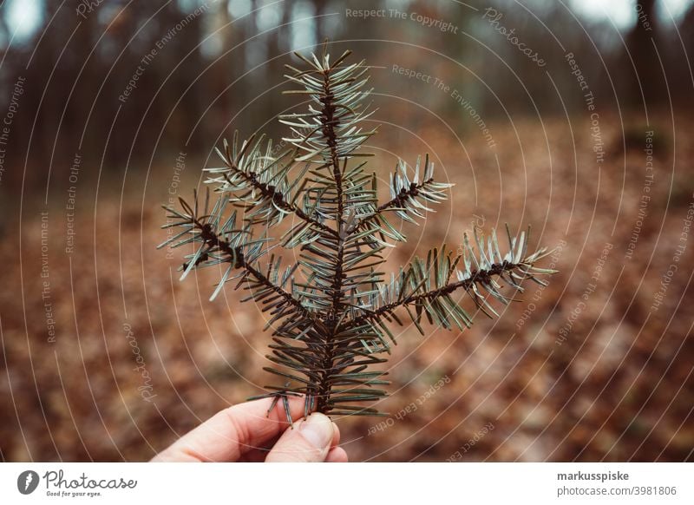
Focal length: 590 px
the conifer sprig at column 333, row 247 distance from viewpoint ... 26.0 cm
